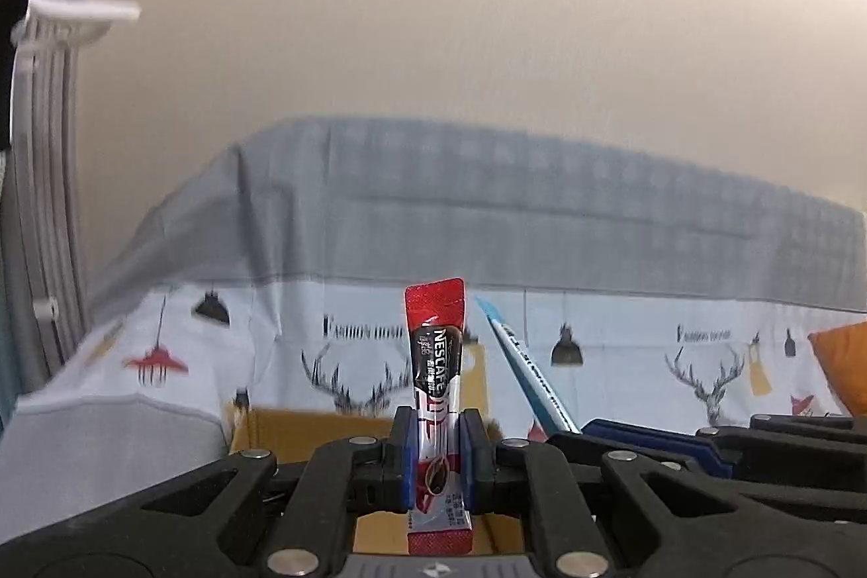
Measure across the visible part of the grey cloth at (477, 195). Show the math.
Actual size: about 26.3 cm
Endpoints: (477, 128), (478, 288)
Size in pixels = sqrt((478 - 477)^2 + (288 - 128)^2) = 160 px
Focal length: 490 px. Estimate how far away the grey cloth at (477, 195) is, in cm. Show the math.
Depth = focal length * actual size / size in pixels = 490 * 26.3 / 160 = 80.5 cm
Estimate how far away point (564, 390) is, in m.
0.741
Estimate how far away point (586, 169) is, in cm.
80.3
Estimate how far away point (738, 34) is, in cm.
84.8
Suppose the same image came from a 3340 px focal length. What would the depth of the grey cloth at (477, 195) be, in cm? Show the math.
Depth = focal length * actual size / size in pixels = 3340 * 26.3 / 160 = 549.0 cm
